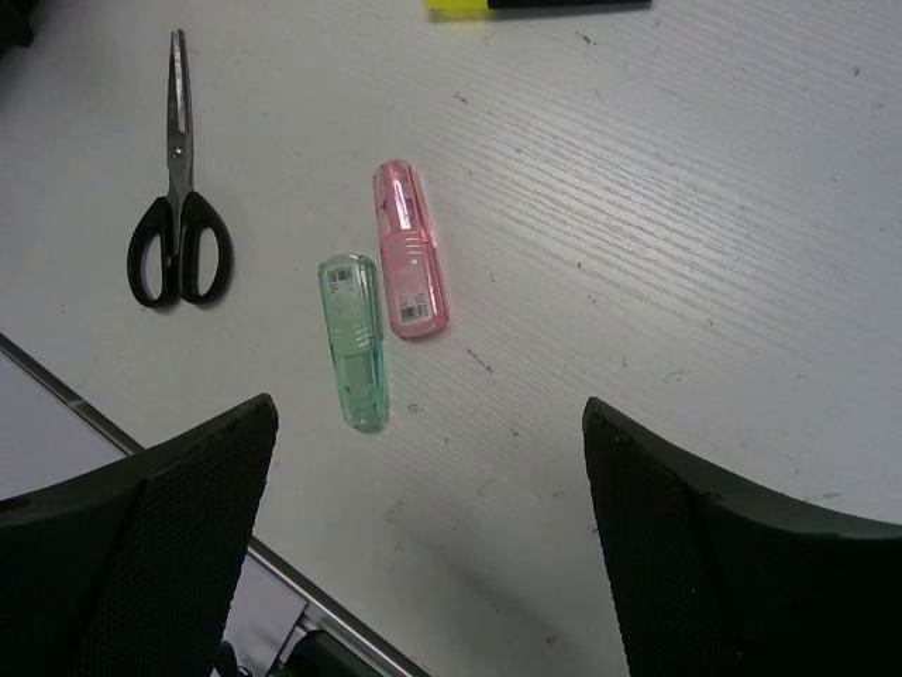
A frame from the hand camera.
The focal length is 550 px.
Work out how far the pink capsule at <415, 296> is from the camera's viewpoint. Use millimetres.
~255 millimetres
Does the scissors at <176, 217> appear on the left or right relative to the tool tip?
left
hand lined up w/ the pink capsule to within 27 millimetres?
no
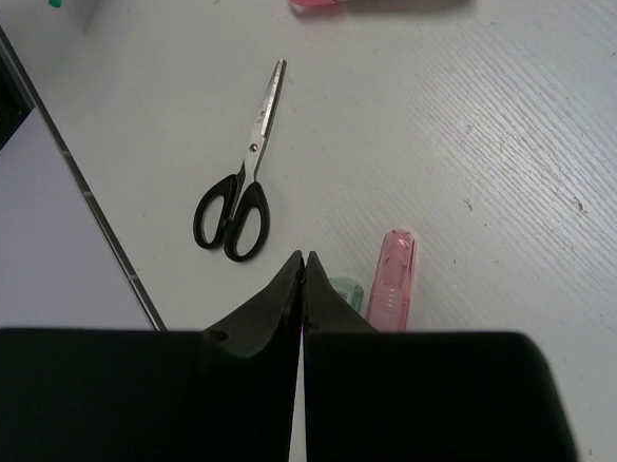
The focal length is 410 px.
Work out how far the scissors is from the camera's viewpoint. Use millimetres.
~320 millimetres
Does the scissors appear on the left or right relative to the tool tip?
left
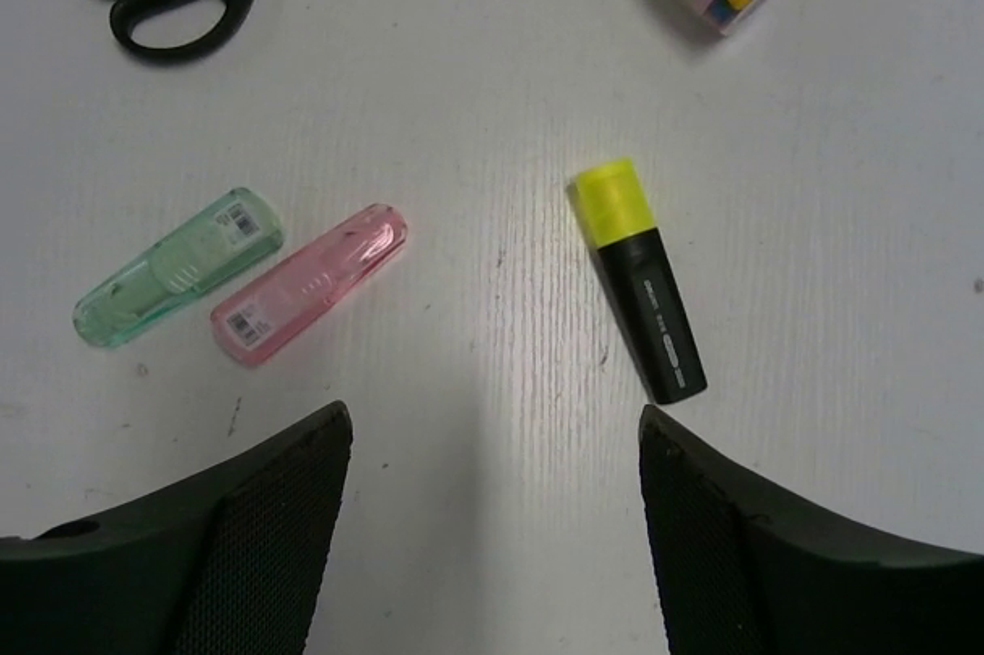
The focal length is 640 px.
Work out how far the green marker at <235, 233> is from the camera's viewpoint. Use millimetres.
~243 millimetres
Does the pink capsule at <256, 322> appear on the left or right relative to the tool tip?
left
